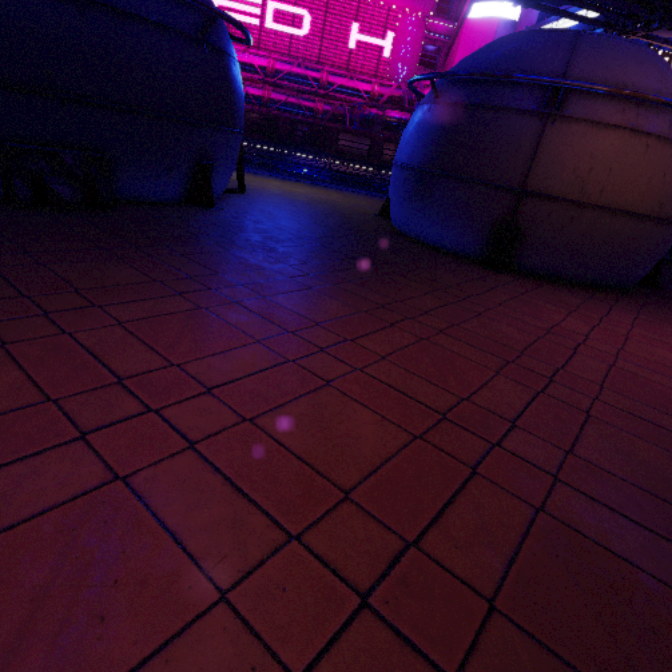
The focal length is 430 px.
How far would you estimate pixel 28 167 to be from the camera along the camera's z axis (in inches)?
267

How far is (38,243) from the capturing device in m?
5.34

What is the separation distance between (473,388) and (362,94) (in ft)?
145

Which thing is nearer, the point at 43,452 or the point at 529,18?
the point at 43,452

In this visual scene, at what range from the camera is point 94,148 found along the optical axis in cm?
774

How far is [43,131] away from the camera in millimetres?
7319

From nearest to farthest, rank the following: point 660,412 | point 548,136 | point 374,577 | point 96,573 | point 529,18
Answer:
point 96,573 → point 374,577 → point 660,412 → point 548,136 → point 529,18

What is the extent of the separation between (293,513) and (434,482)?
0.97m

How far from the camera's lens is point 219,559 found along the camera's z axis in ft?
6.49

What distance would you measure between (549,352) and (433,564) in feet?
13.1

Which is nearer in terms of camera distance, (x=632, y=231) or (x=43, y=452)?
(x=43, y=452)

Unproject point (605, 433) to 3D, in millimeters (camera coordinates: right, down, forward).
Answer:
(2362, 853, 3789)

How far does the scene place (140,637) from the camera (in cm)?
162

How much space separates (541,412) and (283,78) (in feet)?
147

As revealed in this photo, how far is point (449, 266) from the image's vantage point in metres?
8.98

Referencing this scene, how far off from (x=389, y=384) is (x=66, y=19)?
26.4ft

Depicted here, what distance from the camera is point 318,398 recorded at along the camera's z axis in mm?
3377

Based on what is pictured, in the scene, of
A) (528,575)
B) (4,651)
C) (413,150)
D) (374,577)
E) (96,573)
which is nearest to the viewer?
(4,651)

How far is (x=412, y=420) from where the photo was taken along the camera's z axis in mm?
3366

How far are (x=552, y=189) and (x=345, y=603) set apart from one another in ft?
30.3

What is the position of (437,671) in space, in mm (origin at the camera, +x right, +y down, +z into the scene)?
(406, 1345, 1733)

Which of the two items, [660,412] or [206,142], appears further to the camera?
[206,142]

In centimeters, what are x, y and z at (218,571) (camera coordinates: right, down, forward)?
(-53, 106, 192)
